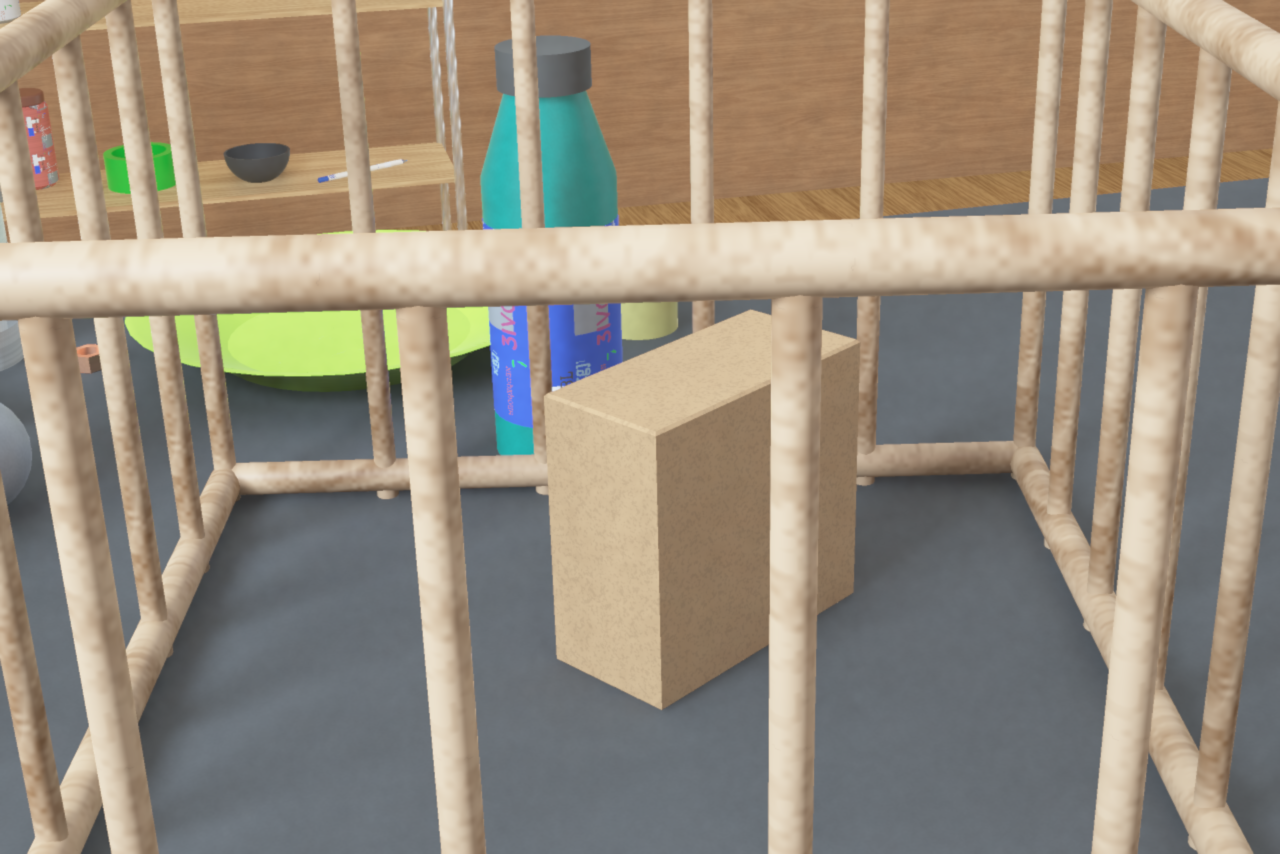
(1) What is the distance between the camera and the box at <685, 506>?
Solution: It's about 17.2 inches away.
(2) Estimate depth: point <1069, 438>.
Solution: Looks like 20.2 inches.
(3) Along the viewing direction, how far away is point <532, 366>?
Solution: Point <532, 366> sits about 21.8 inches away.
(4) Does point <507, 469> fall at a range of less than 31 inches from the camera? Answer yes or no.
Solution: Yes.
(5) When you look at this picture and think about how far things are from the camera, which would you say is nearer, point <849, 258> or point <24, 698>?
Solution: Point <849, 258> is closer.
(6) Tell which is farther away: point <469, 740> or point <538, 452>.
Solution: Point <538, 452> is further away.
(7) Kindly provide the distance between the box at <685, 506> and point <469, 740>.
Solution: The distance is about 6.9 inches.
